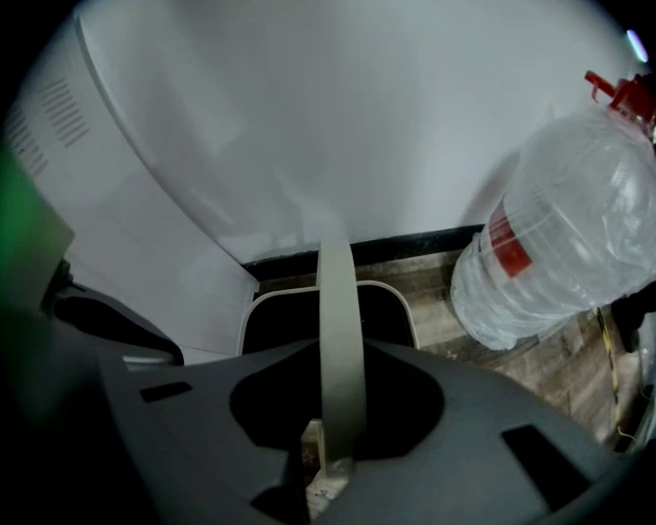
(1) Does pixel (399,277) appear deeper in the image than pixel (220,221)?
Solution: yes
(2) Does pixel (225,191) appear deeper in the image than pixel (245,234)?
Solution: no
(3) Does pixel (347,207) appear deeper in the image than pixel (208,144)?
Solution: yes
(4) Please tell me the depth of pixel (407,130) as seen from the camera.
Solution: I'd estimate 17.5 centimetres.
(5) Find the real distance, not the image one, between pixel (399,277) and pixel (208,144).
Solution: Close to 49.5 centimetres.
